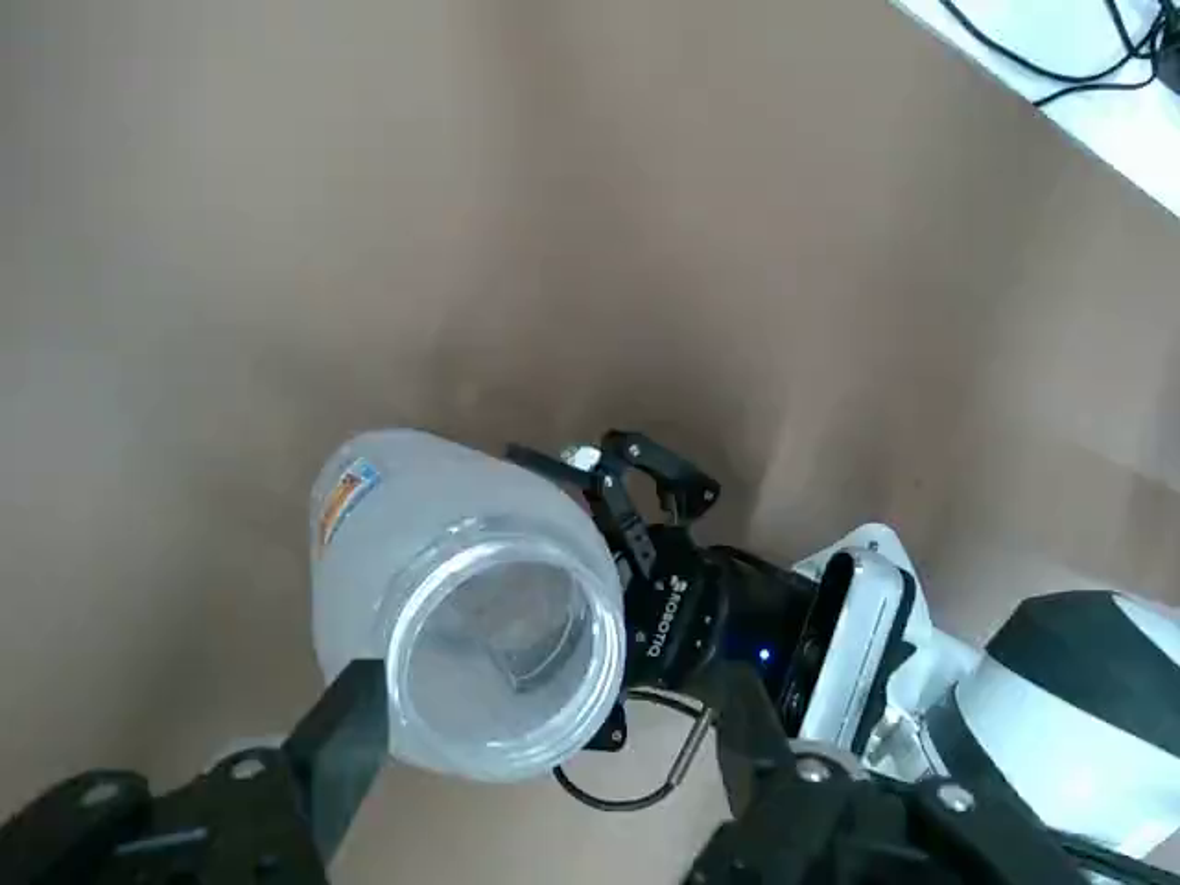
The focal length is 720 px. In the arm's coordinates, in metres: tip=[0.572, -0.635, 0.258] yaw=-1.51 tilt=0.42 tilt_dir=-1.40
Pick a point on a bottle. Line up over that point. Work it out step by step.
Bottle: at (461, 570)
Where the gripper would land: (513, 638)
Offset right in the image ≈ -0.016 m
Offset up in the image ≈ 0.022 m
Image right, in the arm's axes = (cos(yaw), sin(yaw)) = (cos(-1.51), sin(-1.51)) = (0.061, -0.998)
Image up, in the arm's axes = (-sin(yaw), cos(yaw)) = (0.998, 0.061)
Move = offset right × image right + offset up × image up = -0.016 × (0.061, -0.998) + 0.022 × (0.998, 0.061) = (0.021, 0.017) m
Goal = tip + move = (0.572, -0.635) + (0.021, 0.017) = (0.593, -0.618) m
Distance to move = √(0.021² + 0.017²) = 0.027 m
Already lined up (within 0.02 m)? 0.027 ≥ 0.02, so no
